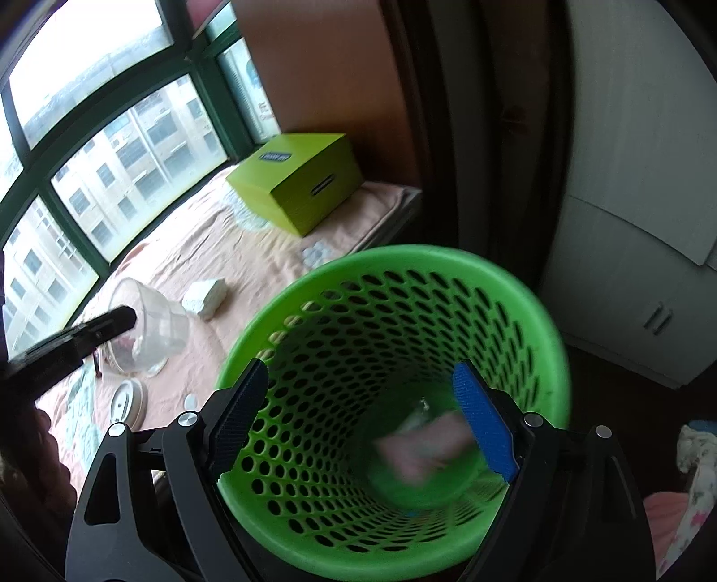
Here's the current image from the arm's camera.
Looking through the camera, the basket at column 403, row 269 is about 25.9 centimetres away.
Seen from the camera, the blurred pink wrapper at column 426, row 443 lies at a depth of 31.6 centimetres.
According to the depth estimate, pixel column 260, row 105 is 79.6 centimetres from the camera.
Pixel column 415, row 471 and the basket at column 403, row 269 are 26.5 centimetres apart.
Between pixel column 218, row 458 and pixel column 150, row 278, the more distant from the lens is pixel column 150, row 278.
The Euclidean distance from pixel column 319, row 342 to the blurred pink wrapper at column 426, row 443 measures 19.6 centimetres.
